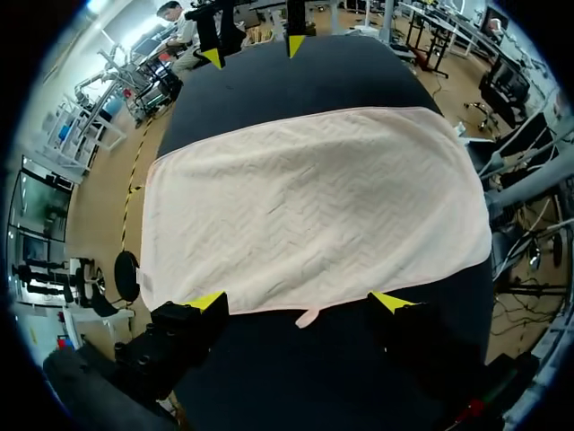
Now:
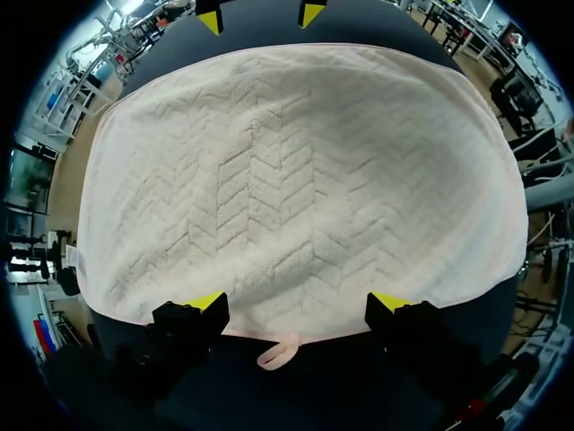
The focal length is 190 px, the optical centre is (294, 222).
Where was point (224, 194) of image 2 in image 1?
[272, 230]
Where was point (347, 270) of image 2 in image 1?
[342, 265]
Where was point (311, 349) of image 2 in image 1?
[327, 314]
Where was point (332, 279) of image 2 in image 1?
[335, 271]
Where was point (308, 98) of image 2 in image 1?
[314, 167]
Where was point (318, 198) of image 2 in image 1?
[323, 228]
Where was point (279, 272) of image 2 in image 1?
[305, 270]
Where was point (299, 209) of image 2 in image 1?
[314, 235]
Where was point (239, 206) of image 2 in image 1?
[282, 235]
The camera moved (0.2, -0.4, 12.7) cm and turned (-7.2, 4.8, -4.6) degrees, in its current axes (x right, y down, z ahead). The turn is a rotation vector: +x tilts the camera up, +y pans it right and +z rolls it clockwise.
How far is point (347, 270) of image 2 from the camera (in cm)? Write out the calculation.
In image 1: (342, 265)
Lens distortion: small
With the camera's turn undone = (342, 265) rotated by (7.2, -4.8, 4.6) degrees = (322, 243)
Disparity in y = 243 - 270 = -27 px
Pixels from centre = 243 - 222 = 21 px
Depth = (focal length · move down - pixels from centre · move ahead) / disparity = (190 · (-0.4) - 21 · 12.7) / (-27) = (-76 - 266.7) / (-27) = -342.7 / (-27) = 12.7 cm
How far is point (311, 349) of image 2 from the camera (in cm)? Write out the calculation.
In image 1: (327, 314)
Lens distortion: too large to triangulate
Depth ≈ 12.8 cm
